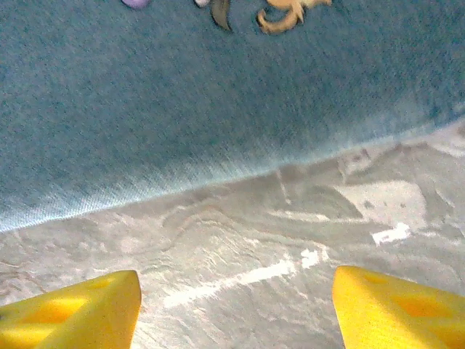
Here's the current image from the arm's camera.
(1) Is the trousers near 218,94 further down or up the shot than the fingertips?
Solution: up
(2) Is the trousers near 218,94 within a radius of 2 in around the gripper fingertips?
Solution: no
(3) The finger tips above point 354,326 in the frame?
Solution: yes
